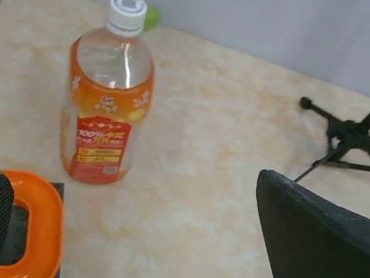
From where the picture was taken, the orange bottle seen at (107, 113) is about 34 centimetres away.
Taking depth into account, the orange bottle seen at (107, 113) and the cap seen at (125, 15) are 8 centimetres apart.
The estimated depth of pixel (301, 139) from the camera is 58 centimetres.
